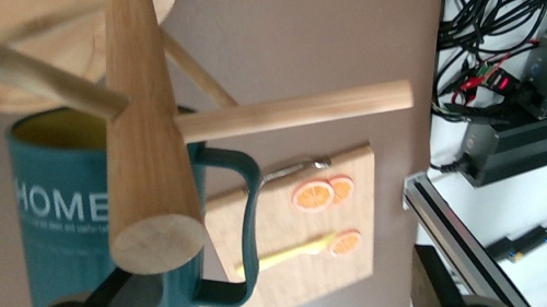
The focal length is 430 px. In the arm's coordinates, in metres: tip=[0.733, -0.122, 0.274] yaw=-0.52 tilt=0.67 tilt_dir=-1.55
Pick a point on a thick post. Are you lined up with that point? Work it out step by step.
Thick post: pixel (143, 137)
Spot straight below the gripper: (250, 181)
Offset right in the image ~ -0.035 m
Offset up in the image ~ 0.065 m
Image right, in the arm's axes = (cos(yaw), sin(yaw)) = (cos(-0.52), sin(-0.52)) = (0.868, -0.497)
Image up, in the arm's axes = (-sin(yaw), cos(yaw)) = (0.497, 0.868)
Move = offset right * image right + offset up * image up = -0.035 * (0.868, -0.497) + 0.065 * (0.497, 0.868) = (0.002, 0.074) m
Goal = tip + move = (0.733, -0.122) + (0.002, 0.074) = (0.735, -0.048) m
Distance to move = sqrt(0.002**2 + 0.074**2) = 0.074 m
Lined up (within 0.02 m)? 0.074 >= 0.02, so no
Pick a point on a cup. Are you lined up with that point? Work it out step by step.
Cup: pixel (63, 224)
Spot straight below the gripper: (250, 181)
Offset right in the image ~ -0.073 m
Offset up in the image ~ 0.021 m (measured parallel to the ground, though from here the point appears below the landing spot)
Image right, in the arm's axes = (cos(yaw), sin(yaw)) = (cos(-0.52), sin(-0.52)) = (0.868, -0.497)
Image up, in the arm's axes = (-sin(yaw), cos(yaw)) = (0.497, 0.868)
Move = offset right * image right + offset up * image up = -0.073 * (0.868, -0.497) + 0.021 * (0.497, 0.868) = (-0.053, 0.055) m
Goal = tip + move = (0.733, -0.122) + (-0.053, 0.055) = (0.680, -0.067) m
Distance to move = sqrt((-0.053)**2 + 0.055**2) = 0.076 m
Lined up (within 0.02 m)? 0.076 >= 0.02, so no
